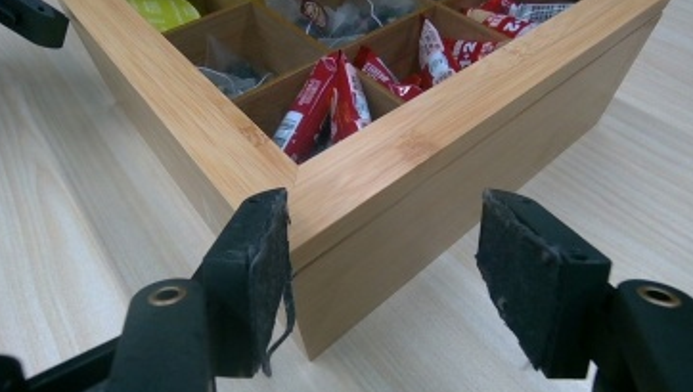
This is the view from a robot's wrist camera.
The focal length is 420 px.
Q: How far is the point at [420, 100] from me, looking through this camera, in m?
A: 0.147 m
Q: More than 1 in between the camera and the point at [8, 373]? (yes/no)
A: yes
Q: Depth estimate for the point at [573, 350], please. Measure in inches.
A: 2.8 in
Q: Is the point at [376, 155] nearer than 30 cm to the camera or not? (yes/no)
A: yes
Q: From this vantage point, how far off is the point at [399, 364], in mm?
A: 175 mm
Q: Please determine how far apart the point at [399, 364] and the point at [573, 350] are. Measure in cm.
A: 11.3 cm
